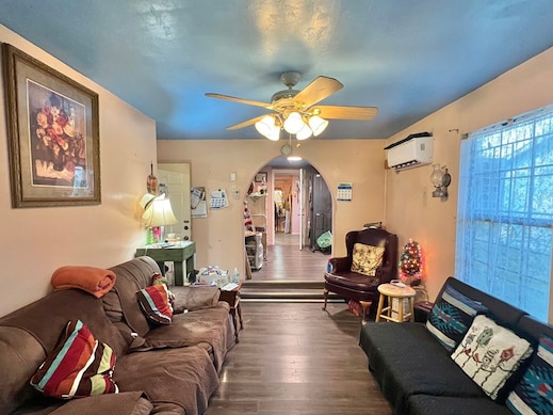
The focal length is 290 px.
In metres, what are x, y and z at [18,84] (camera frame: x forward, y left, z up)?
(1.65, 1.47, 0.70)

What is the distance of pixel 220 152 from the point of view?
468 centimetres

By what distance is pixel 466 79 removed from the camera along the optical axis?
7.77ft

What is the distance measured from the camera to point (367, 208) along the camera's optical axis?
188 inches

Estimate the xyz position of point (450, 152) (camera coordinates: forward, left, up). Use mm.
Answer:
(2974, -1767, 558)

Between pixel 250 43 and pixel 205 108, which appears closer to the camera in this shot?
pixel 250 43

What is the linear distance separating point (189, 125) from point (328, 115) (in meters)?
2.20

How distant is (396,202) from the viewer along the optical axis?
432cm

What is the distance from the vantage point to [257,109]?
10.1 ft

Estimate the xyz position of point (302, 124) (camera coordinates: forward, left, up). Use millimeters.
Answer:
(2112, -184, 599)

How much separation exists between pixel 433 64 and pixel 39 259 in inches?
116

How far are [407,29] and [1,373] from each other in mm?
2607

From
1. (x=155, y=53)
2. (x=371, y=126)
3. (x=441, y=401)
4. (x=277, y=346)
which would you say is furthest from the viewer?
(x=371, y=126)

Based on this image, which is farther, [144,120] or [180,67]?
[144,120]

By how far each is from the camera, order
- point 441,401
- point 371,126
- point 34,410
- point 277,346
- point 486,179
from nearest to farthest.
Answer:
point 34,410
point 441,401
point 486,179
point 277,346
point 371,126

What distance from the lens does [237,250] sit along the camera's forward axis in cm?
470

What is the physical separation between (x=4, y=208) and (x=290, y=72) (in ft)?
6.47

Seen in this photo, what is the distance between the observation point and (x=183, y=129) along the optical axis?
13.2ft

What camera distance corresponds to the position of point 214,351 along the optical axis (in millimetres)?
2089

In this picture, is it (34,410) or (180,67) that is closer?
(34,410)

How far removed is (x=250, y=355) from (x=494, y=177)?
262 cm

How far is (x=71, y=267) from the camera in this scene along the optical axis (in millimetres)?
1980

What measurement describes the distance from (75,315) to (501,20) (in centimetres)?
290
